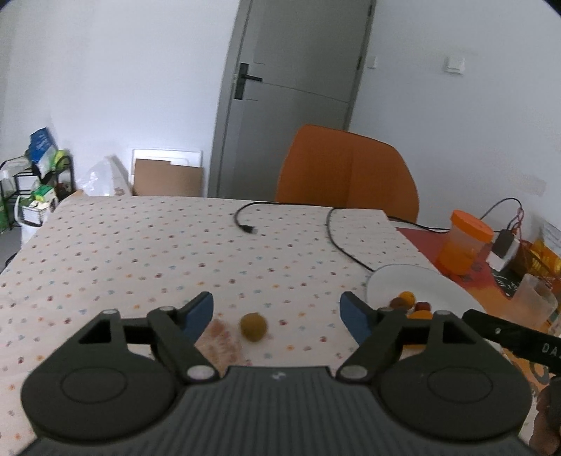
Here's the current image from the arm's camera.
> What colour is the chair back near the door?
Orange-brown
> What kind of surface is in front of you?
It is a white tabletop covered in small brownish speckles.
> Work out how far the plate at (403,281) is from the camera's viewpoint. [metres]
0.33 m
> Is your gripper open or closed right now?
Open
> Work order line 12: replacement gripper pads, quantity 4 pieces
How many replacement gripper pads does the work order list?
The work order lists 4 pieces.
